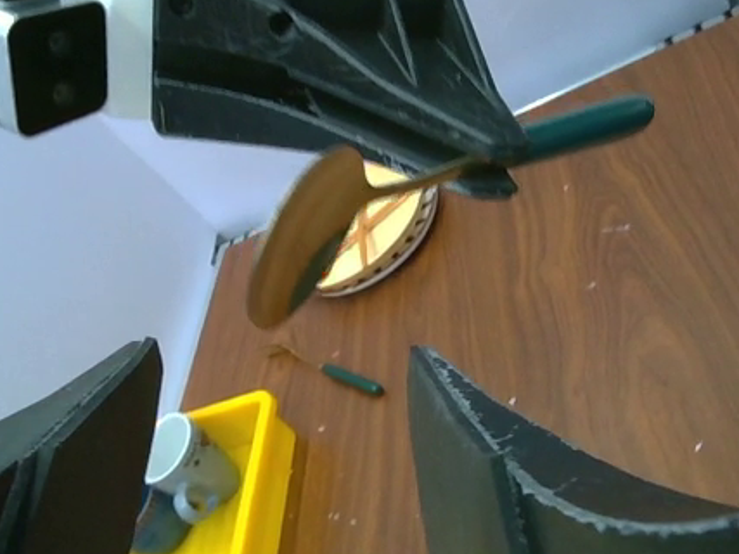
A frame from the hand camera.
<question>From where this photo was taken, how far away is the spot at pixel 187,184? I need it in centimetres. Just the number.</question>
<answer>98.8</answer>
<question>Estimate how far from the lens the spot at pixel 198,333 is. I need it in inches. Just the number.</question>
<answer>36.2</answer>
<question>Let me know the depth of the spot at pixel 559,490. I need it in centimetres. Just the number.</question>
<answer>7.7</answer>
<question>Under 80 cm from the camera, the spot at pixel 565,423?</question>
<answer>Yes.</answer>
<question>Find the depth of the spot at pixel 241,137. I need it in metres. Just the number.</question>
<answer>0.224</answer>
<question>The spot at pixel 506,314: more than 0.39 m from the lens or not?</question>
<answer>Yes.</answer>
